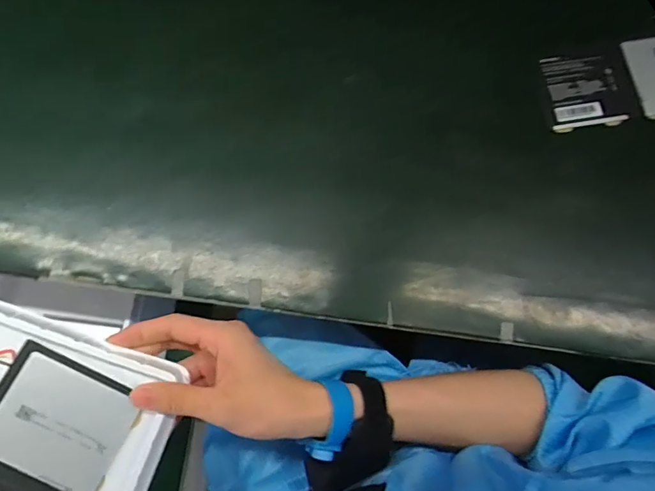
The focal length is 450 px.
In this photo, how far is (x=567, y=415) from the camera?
35.9 centimetres

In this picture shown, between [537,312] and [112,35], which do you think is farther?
[112,35]

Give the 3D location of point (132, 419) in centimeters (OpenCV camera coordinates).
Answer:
(-13.8, 12.3, 31.5)

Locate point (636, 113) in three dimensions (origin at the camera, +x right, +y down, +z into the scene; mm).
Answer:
(275, -117, 396)

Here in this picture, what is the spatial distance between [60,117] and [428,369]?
45.8 centimetres

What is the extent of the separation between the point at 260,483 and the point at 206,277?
0.644 ft

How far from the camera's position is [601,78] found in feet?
1.393

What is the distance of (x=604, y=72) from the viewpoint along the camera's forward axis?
42.3 centimetres

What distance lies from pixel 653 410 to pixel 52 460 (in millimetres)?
441

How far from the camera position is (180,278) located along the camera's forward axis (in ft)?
1.310

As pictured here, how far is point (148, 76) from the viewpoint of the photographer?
0.458m

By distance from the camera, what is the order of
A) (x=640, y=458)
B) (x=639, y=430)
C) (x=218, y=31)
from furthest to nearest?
(x=218, y=31) → (x=639, y=430) → (x=640, y=458)

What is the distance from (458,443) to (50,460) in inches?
12.23

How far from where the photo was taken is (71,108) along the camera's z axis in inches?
17.85

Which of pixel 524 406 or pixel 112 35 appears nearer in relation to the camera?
pixel 524 406

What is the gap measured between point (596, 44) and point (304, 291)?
36.2 centimetres

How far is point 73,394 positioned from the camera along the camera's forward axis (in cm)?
31.2

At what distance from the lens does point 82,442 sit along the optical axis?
30.9 centimetres

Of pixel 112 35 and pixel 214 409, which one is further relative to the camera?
pixel 112 35

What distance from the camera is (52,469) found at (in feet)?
0.997

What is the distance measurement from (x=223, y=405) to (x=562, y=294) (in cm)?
56.2

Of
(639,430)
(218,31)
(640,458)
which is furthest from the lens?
(218,31)

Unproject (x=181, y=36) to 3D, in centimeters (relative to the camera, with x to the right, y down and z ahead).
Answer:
(-15.1, -21.7, 46.2)
